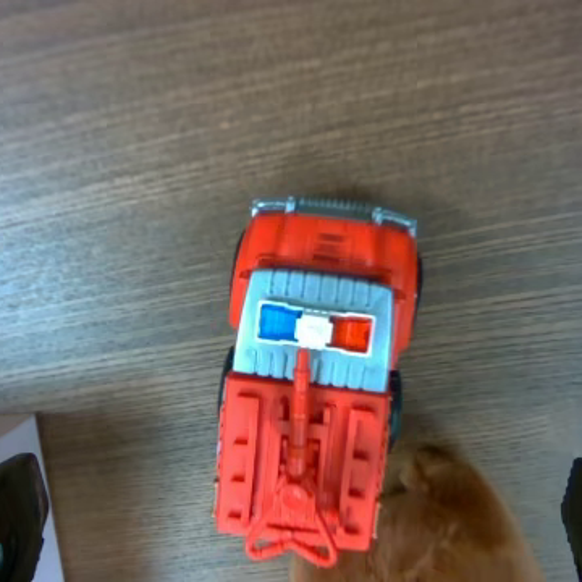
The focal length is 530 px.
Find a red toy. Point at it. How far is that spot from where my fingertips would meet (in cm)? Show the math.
Where the fingertips would meet: pixel (307, 481), depth ≈ 9.5 cm
Red toy: pixel (325, 282), depth ≈ 13.6 cm
Ahead = object depth - fingertip depth = 13.6 - 9.5 = 4.1 cm
Right of the fingertips ≈ 0.5 cm
Down from the fingertips ≈ -3.7 cm
Distance = √(ahead² + right² + down²) = √(4.1² + 0.5² + (-3.7)²) = 5.5 cm
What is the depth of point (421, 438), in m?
0.209
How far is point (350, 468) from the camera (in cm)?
14.0
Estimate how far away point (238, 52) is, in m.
0.192
